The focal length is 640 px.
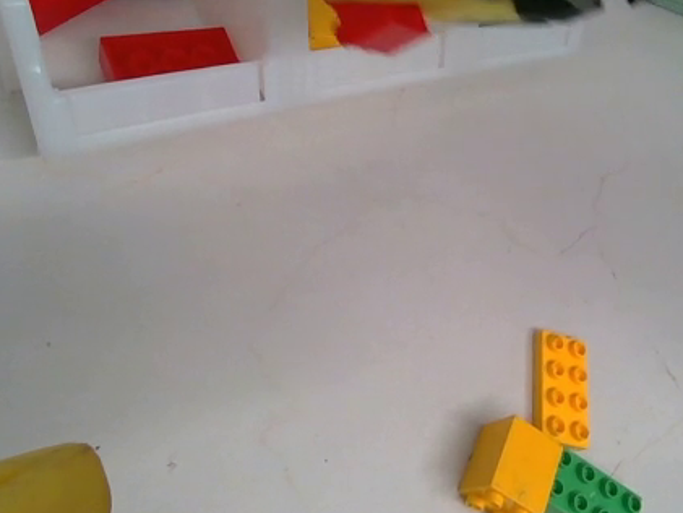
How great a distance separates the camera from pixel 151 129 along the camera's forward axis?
0.995 ft

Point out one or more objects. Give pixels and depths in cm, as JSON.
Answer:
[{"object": "flat orange brick", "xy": [563, 387], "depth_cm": 35.3}, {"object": "orange-yellow block", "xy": [510, 466], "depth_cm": 30.0}, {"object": "containers", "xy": [163, 106], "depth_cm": 30.2}, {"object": "green brick", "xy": [594, 504], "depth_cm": 32.1}]

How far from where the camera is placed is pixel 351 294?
341mm

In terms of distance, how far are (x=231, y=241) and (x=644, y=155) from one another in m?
0.34

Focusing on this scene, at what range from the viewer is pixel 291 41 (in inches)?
12.58

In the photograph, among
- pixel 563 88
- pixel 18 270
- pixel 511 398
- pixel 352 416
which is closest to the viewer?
pixel 18 270

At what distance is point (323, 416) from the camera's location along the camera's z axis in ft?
1.02

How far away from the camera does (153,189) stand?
327 millimetres

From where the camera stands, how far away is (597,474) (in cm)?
32.8

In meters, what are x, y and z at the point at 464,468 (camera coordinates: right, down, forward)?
(0.063, 0.109, 0.325)

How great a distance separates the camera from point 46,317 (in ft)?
0.94

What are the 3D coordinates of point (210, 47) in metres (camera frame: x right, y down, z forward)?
(-0.068, -0.108, 0.337)

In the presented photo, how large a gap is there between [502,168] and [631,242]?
111mm

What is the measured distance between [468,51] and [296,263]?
0.18m

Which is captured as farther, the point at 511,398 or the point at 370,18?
the point at 511,398

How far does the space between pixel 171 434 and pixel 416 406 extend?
11.9 centimetres

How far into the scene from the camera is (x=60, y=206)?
0.31 meters

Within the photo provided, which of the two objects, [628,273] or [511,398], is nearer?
[511,398]
